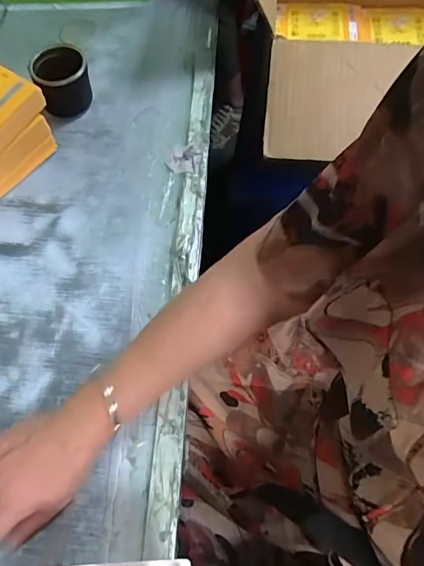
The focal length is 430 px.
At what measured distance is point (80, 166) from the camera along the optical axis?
48.7 centimetres

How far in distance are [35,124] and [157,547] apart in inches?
16.87

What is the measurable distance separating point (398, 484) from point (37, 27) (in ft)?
2.176

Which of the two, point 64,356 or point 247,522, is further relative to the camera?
point 247,522

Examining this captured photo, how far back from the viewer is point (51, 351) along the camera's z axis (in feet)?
1.294

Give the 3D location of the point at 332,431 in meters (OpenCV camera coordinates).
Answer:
(0.098, 0.123, 0.370)

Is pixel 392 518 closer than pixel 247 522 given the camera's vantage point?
Yes

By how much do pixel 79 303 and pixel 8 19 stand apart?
437mm

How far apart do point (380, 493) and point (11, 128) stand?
17.79 inches

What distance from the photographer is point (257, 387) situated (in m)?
0.462

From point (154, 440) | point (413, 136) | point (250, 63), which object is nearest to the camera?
point (413, 136)

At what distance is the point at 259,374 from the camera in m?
0.463

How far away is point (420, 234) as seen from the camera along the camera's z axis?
0.708 feet

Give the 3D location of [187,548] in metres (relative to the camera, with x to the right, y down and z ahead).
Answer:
(-0.036, 0.359, 0.582)

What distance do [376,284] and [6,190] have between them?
40.0cm

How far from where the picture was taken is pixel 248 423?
46.3 centimetres

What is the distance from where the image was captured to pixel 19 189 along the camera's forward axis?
0.465 m

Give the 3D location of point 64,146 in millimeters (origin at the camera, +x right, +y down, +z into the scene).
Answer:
(-178, -163, 492)

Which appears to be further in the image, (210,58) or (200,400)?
(210,58)

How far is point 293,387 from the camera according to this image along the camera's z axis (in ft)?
1.439

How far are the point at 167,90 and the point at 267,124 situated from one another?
5.40 inches

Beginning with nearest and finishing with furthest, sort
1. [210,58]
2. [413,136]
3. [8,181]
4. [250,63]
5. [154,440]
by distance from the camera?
1. [413,136]
2. [154,440]
3. [8,181]
4. [210,58]
5. [250,63]

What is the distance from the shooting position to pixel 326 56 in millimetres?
538
